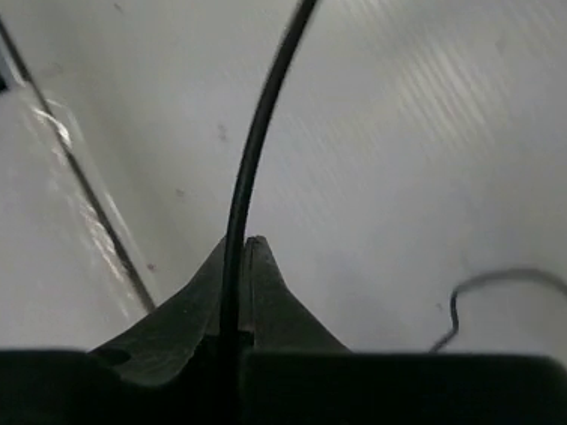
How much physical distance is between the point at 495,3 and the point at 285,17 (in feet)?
0.341

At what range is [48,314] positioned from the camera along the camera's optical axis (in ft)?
1.121

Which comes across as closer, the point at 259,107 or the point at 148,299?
the point at 259,107

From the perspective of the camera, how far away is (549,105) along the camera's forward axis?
27.5 centimetres

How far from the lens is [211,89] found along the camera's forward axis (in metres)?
0.316

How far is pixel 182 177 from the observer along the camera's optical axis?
32.4 cm

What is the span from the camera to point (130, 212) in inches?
13.11

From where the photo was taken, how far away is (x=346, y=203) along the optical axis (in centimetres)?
30.2

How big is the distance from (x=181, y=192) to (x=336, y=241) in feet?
0.292

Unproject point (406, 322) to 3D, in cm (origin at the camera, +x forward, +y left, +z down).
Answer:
(29.8, -6.1, 5.4)

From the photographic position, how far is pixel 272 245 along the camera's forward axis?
0.313 meters

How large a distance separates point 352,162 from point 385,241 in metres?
0.042

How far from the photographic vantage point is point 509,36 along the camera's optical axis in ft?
0.910

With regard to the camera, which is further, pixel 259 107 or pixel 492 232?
pixel 259 107

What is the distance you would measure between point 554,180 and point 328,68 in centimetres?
12.1

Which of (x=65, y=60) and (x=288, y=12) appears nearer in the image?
(x=288, y=12)

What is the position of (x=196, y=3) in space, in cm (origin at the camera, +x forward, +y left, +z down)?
(31.5, 4.8, -11.5)

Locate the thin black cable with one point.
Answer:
(269, 87)
